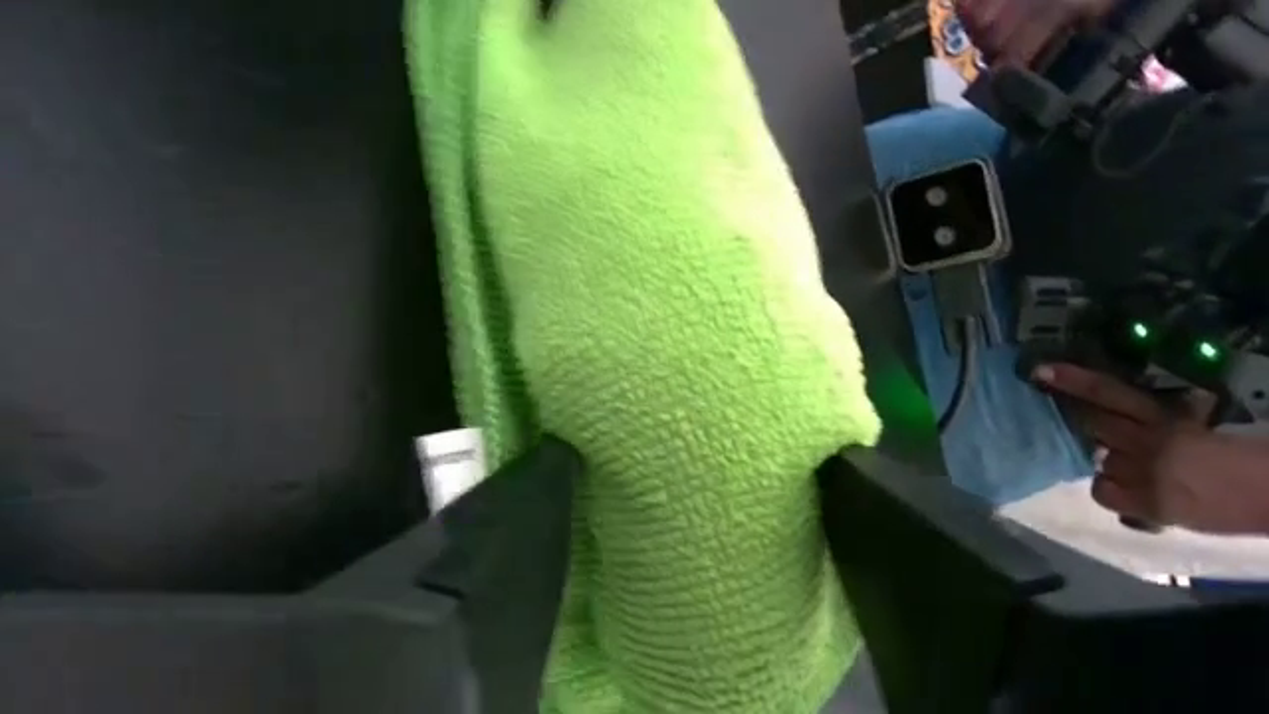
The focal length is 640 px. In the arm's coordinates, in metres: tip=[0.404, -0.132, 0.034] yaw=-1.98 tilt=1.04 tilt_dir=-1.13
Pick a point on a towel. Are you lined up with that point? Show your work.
Towel: at (657, 340)
Going straight down, the gripper lands at: (699, 474)
Error right in the picture ≈ -0.021 m
Error up in the picture ≈ 0.016 m
Picture right, in the arm's axes = (cos(yaw), sin(yaw)) = (cos(-1.98), sin(-1.98)) = (-0.398, -0.917)
Picture up, in the arm's axes = (-sin(yaw), cos(yaw)) = (0.917, -0.398)
Move = error right · picture right + error up · picture up = -0.021 · (-0.398, -0.917) + 0.016 · (0.917, -0.398) = (0.023, 0.013) m
New position = tip + move = (0.404, -0.132) + (0.023, 0.013) = (0.427, -0.119) m
Distance to move = √(0.023² + 0.013²) = 0.026 m
Lined up (within 0.02 m)? 0.026 ≥ 0.02, so no
